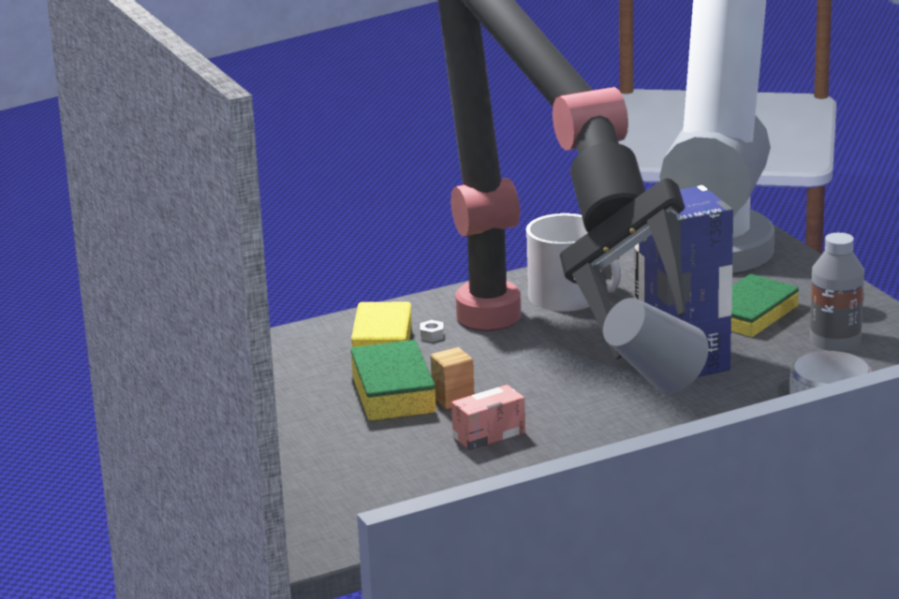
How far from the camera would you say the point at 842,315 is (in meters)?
2.490

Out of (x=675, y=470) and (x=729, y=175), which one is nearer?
(x=675, y=470)

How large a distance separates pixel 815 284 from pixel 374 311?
1.612 feet

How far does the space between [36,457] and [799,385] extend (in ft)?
6.992

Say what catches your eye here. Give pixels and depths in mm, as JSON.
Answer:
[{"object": "nut", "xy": [432, 331], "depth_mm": 2559}, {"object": "block", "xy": [452, 375], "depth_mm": 2403}]

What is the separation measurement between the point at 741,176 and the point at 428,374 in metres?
0.481

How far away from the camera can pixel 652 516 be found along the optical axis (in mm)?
1945

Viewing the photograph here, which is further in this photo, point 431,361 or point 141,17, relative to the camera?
point 431,361

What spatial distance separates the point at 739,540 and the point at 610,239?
381 millimetres

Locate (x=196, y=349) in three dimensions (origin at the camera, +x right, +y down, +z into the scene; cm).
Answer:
(-23.9, 4.7, 214.2)

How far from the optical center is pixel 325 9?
20.814ft

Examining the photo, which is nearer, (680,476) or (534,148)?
(680,476)

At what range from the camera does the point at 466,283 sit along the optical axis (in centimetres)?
262.2

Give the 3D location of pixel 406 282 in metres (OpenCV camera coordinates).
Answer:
(-0.090, -0.037, 4.818)

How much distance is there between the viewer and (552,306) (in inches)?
103.40

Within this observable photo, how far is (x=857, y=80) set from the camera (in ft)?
19.155

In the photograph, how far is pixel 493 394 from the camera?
235.4cm

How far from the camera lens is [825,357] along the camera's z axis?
2418 mm
